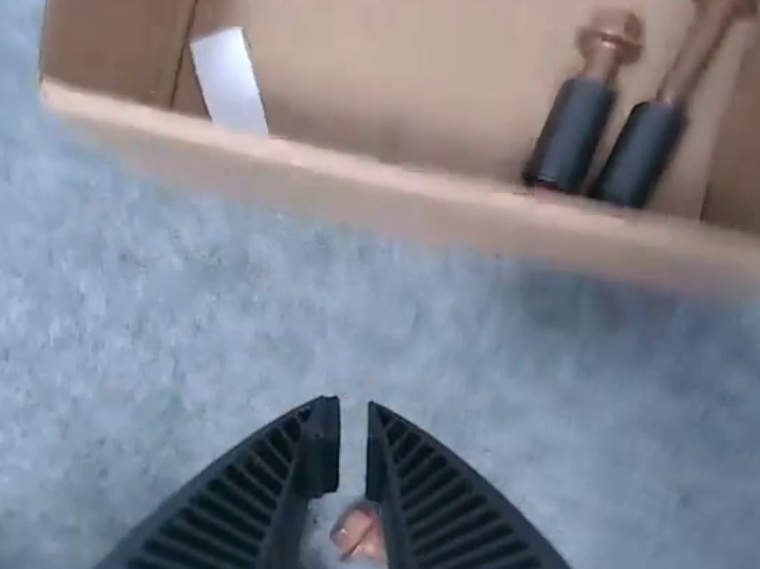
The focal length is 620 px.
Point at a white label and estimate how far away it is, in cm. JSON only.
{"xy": [229, 81], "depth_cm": 21.4}
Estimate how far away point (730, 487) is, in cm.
20.2
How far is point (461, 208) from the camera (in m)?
0.147
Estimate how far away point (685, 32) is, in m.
0.208
